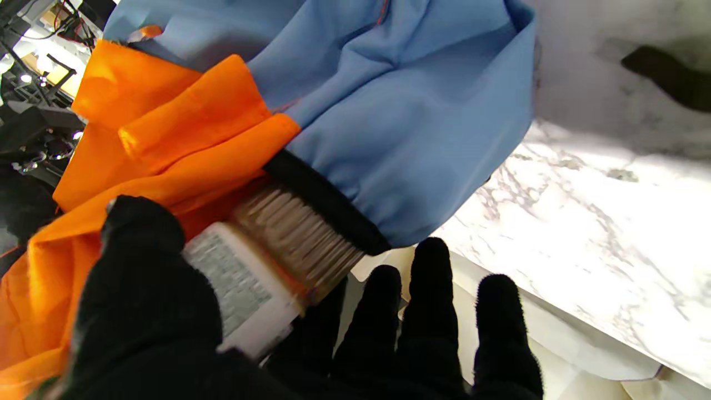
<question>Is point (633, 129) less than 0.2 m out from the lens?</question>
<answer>yep</answer>
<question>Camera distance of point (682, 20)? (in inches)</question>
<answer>about 3.7 in</answer>
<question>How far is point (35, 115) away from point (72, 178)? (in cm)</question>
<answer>about 5.2 cm</answer>
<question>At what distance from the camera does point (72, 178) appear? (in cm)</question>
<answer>about 22.5 cm</answer>
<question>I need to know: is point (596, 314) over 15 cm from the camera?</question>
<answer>yep</answer>
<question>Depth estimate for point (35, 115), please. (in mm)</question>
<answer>about 221 mm</answer>
